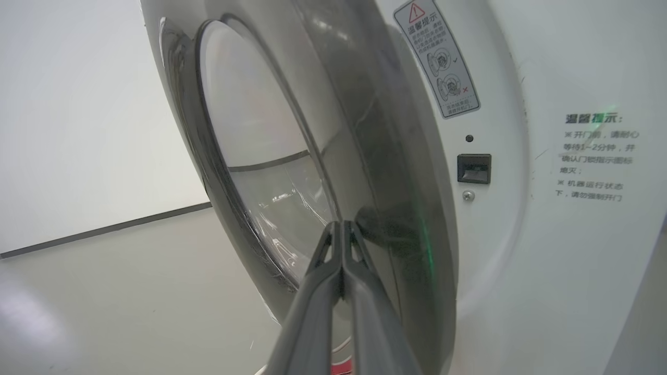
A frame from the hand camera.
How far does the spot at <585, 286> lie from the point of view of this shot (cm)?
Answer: 15.6 cm
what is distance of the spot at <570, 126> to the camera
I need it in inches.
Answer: 5.2 in
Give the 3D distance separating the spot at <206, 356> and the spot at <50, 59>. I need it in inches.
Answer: 54.9 in
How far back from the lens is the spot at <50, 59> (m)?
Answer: 1.048 m
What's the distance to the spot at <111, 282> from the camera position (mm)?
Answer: 1056 mm
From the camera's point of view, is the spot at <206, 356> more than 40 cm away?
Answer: yep
